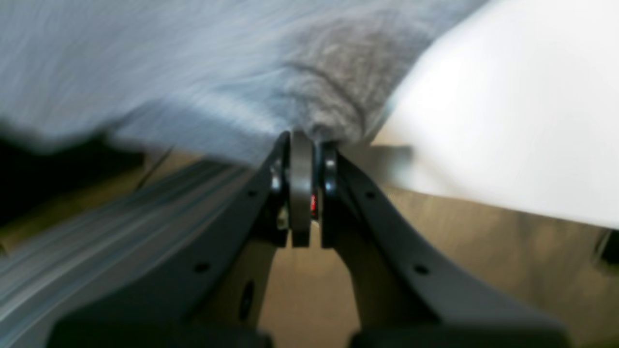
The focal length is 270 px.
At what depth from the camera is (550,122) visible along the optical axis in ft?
0.440

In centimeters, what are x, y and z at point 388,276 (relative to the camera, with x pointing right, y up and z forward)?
(1.8, -2.3, 5.9)

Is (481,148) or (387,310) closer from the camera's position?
(387,310)

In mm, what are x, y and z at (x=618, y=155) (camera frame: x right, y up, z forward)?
(158, 10, 132)

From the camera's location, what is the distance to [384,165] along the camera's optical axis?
159mm

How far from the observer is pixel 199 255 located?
0.060 metres

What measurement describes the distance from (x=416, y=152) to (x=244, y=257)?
0.125 meters

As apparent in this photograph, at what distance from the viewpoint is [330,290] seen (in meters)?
1.095

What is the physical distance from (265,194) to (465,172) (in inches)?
4.98

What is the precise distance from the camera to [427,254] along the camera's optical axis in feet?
0.199

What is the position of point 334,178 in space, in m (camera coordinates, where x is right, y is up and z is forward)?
(0.008, -0.001, 0.091)

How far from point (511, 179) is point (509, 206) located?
0.017 m

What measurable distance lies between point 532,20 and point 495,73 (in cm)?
2.6

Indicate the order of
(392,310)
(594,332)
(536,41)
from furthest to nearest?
(594,332)
(536,41)
(392,310)

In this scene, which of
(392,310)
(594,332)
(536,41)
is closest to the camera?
(392,310)

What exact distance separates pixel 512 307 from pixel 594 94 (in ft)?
0.463

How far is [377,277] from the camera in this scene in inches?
2.58

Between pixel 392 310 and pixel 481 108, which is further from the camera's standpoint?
pixel 481 108

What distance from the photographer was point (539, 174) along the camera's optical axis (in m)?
0.144

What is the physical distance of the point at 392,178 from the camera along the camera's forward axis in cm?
16.2

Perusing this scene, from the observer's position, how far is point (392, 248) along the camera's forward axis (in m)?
0.062
